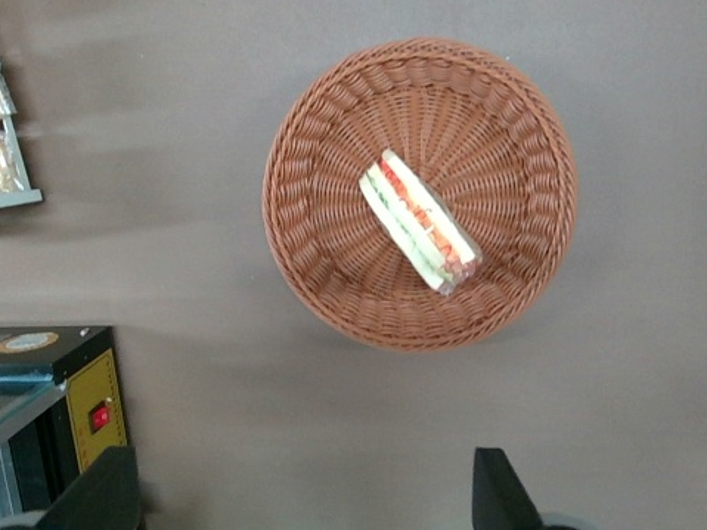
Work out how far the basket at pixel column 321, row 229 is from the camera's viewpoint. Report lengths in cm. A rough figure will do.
Close to 59 cm.
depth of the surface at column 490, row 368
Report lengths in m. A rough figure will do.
The surface at column 490, row 368 sits about 0.62 m away.
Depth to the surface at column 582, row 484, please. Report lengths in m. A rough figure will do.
Roughly 0.65 m from the viewpoint.
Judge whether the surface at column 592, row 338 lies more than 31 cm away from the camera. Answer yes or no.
yes
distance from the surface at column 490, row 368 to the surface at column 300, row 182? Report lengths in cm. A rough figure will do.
29 cm or so.
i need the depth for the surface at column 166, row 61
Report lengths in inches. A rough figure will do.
The surface at column 166, row 61 sits about 23 in away.
